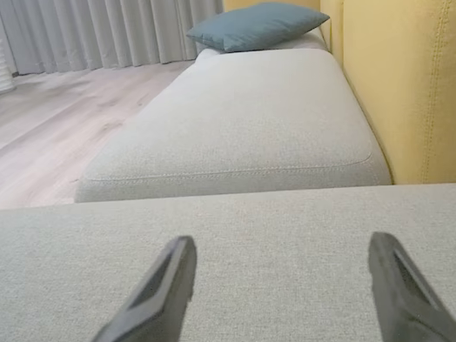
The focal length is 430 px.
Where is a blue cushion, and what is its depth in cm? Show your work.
Location: (258, 25)
Endpoints: (200, 42), (317, 11)
Size in pixels = sqrt((317 - 200)**2 + (42 - 11)**2) = 121 px
True size ~ 50.8 cm
Depth = focal length * true size / size in pixels = 430 * 50.8 / 121 = 180.5 cm
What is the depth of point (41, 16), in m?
3.631
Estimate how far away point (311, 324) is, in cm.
32.1
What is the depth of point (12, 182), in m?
1.637
